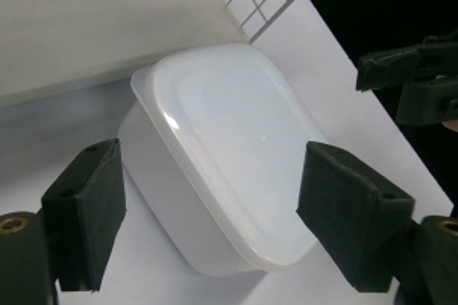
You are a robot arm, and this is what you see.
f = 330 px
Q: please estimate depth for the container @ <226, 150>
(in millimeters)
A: ~166 millimeters
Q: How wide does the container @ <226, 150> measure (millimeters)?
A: ~119 millimeters
